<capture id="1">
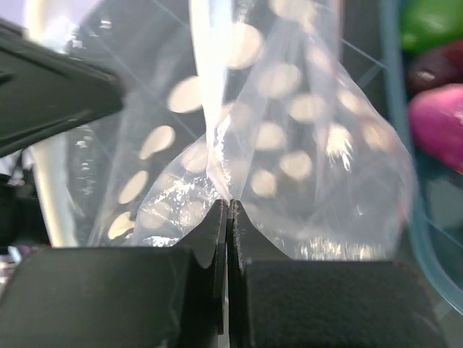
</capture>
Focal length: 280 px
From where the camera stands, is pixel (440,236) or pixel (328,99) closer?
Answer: pixel (440,236)
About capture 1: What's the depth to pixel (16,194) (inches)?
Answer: 13.2
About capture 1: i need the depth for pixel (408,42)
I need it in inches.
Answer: 11.3
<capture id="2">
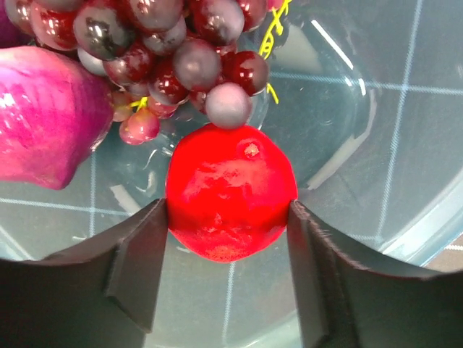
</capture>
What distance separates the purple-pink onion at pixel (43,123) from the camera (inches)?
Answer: 4.6
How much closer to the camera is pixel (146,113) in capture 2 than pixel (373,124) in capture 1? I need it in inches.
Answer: 5.4
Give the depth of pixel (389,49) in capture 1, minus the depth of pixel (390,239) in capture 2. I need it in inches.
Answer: 2.1
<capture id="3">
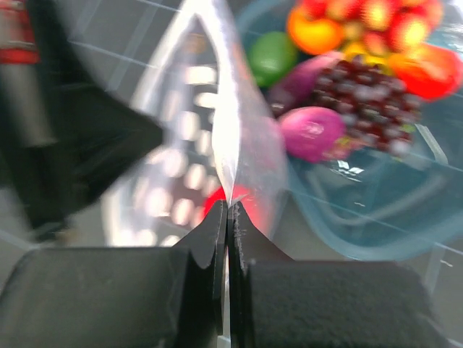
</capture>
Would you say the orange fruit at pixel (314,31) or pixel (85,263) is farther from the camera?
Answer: orange fruit at pixel (314,31)
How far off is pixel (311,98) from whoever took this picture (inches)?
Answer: 14.5
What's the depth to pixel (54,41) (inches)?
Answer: 3.6
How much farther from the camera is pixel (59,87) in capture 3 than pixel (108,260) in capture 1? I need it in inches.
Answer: 2.6
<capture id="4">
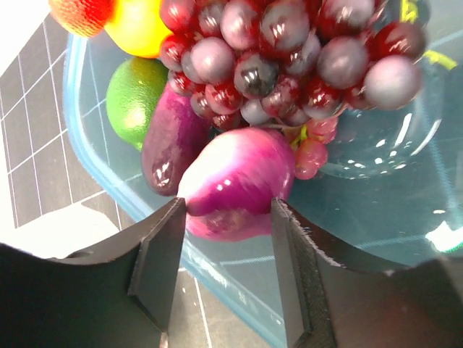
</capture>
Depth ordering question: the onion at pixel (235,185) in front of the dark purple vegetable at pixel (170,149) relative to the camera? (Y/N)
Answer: Y
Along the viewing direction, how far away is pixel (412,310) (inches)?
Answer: 1.3
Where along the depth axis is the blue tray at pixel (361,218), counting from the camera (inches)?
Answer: 7.4
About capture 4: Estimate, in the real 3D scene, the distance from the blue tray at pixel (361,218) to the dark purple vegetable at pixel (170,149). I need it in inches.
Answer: 5.4
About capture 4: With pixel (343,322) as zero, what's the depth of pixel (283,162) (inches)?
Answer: 4.1
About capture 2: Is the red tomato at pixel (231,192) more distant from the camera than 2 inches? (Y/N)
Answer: Y
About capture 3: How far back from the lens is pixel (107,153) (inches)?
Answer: 5.9
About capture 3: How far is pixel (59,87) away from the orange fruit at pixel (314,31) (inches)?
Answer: 13.4
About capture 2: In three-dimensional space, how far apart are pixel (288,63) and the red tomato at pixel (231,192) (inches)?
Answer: 4.4
